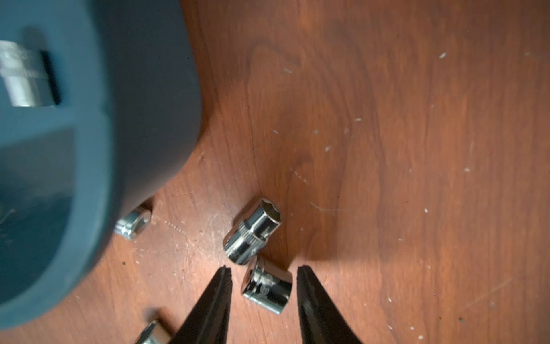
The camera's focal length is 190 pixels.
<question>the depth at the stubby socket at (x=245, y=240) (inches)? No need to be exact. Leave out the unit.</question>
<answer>3</answer>
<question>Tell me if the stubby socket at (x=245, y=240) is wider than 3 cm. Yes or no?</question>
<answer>No</answer>
